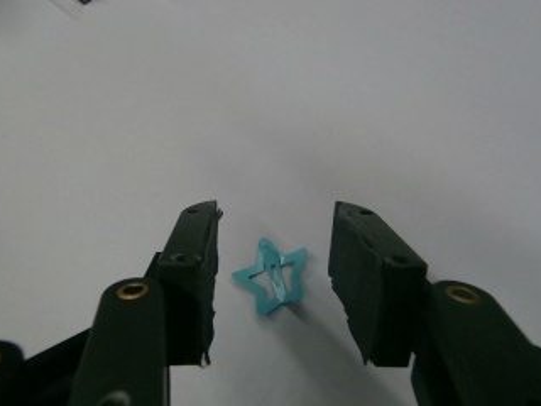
The camera sees pixel <66, 361> at a depth of 6.0 centimeters.
In this image, the depth of pixel <342, 104> is roughly 17.4 centimeters.
Of pixel <198, 17> and pixel <362, 334>, nearest the camera position is pixel <362, 334>.
The z-distance from the camera to pixel <404, 29> is 19.6 centimeters.
From where the picture was taken, pixel <222, 24> is about 21.4 centimeters away.
The camera's distance to pixel <404, 137> comes out to 16.2 centimeters.
